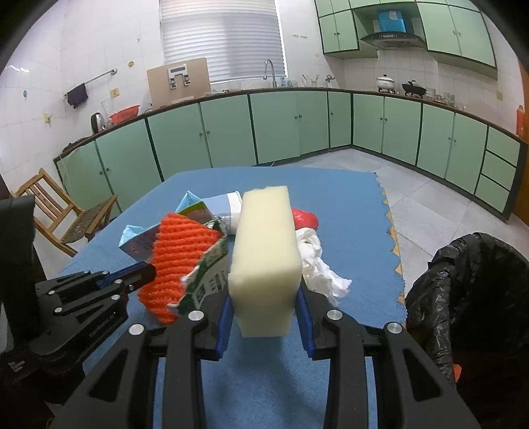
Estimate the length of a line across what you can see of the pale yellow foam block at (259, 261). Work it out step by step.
Actual size ≈ 3.4 cm
Opposite edges: (232, 261), (301, 261)
Size in the image = 301 - 232 = 69 px
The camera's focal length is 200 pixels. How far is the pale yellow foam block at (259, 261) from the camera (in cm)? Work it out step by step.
Distance = focal length * actual size / size in the image = 200 * 3.4 / 69 = 9.9 cm
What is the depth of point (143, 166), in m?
1.365
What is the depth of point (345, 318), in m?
0.072
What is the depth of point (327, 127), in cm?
202.1
